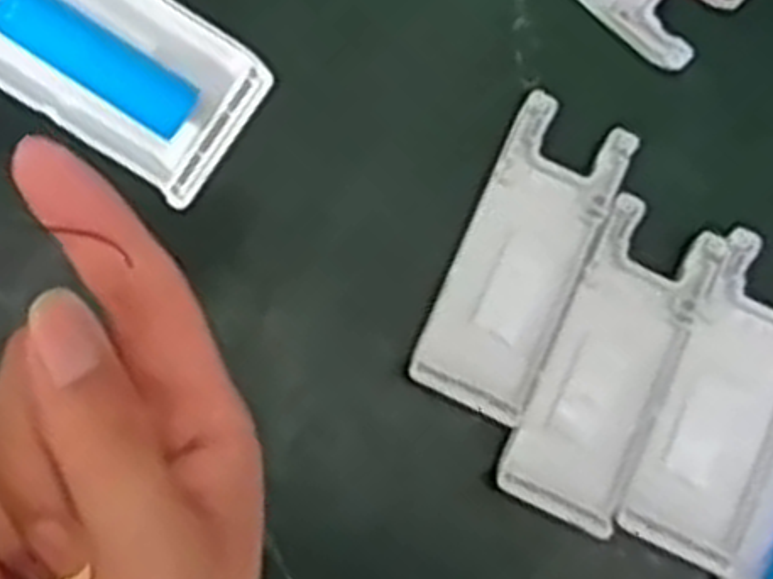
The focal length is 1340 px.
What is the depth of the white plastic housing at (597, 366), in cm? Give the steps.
Edge pixels: (708, 233), (575, 528)
True span ≈ 10.5 cm
Apparent span = √((708 - 575)² + (528 - 233)²) = 324 px
Distance = focal length × true span / apparent span = 1340 × 10.5 / 324 = 43.4 cm
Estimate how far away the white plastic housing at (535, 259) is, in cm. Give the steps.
Edge pixels: (556, 101), (429, 390)
True span ≈ 10.3 cm
Apparent span = √((556 - 429)² + (390 - 101)²) = 316 px
Distance = focal length × true span / apparent span = 1340 × 10.3 / 316 = 43.7 cm
